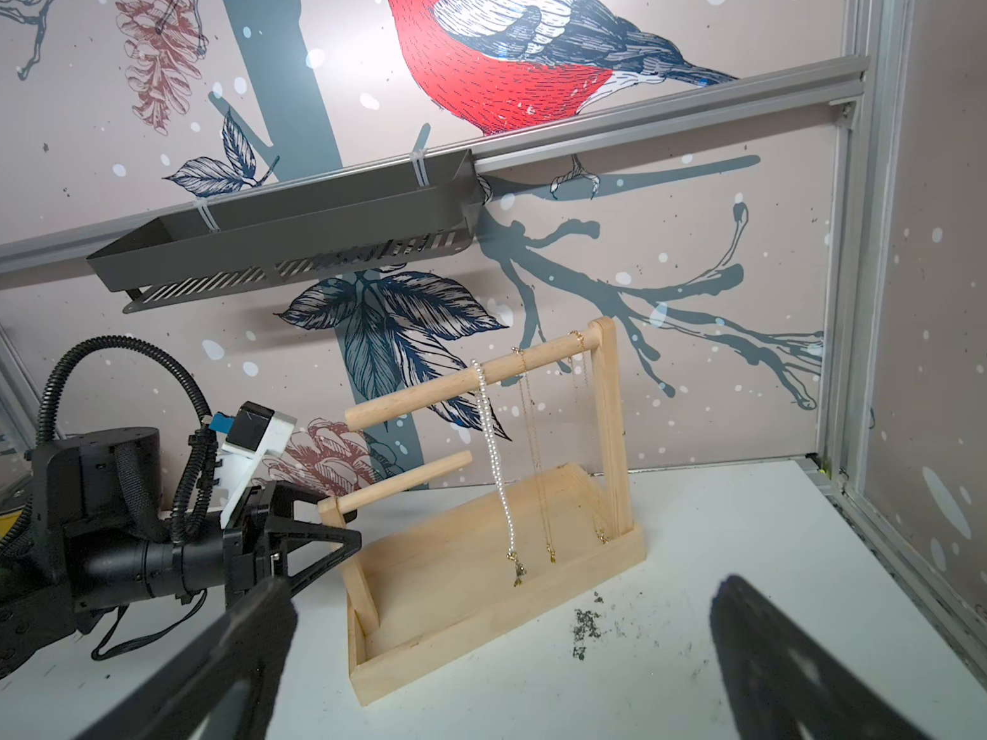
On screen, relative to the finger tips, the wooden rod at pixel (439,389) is higher.
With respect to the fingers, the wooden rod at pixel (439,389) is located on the left.
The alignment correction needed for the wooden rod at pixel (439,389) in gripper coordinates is 5.2 cm to the left and 8.7 cm down.
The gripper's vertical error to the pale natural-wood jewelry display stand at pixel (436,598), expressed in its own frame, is 33.8 cm down.
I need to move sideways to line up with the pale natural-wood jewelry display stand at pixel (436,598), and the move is 7.4 cm to the left.
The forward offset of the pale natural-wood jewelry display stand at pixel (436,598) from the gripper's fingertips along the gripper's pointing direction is 24.0 cm.
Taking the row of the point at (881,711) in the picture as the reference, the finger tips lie above it.
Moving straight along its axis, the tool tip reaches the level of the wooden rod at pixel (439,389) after 23.0 cm.
